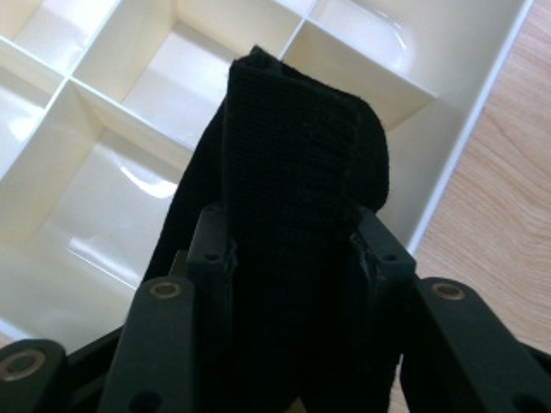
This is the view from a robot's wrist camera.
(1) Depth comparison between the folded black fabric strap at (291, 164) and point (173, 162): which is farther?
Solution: Point (173, 162).
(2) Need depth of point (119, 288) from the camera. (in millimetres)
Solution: 157 millimetres.
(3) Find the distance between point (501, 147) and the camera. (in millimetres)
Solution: 200 millimetres.
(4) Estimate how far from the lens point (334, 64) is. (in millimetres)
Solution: 149 millimetres.
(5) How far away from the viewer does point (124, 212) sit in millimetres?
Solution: 162 millimetres.
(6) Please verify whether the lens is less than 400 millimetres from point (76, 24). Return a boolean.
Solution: True
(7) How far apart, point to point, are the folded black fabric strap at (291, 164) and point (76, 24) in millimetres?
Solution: 152 millimetres.
